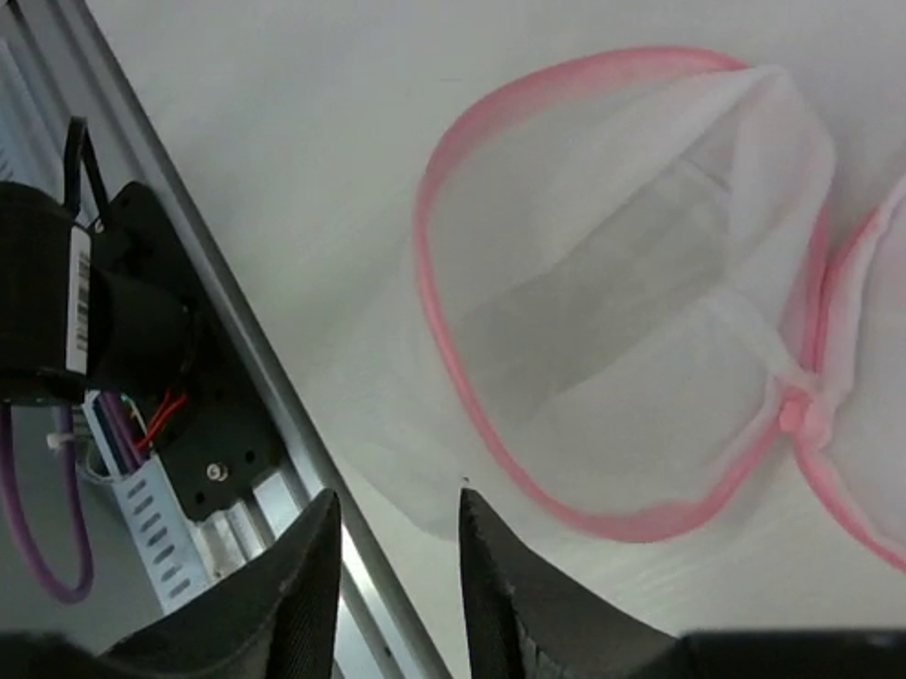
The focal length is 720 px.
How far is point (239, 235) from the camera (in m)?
0.395
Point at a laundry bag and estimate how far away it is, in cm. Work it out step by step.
Location: (617, 307)
Edge pixels: (655, 537), (719, 55)
Apparent size = √((719 - 655)² + (537 - 55)²) = 486 px
True size ≈ 19.3 cm
Distance from the camera = focal length · true size / apparent size = 720 · 19.3 / 486 = 28.6 cm
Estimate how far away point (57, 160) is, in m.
0.473
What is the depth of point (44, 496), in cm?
45.1
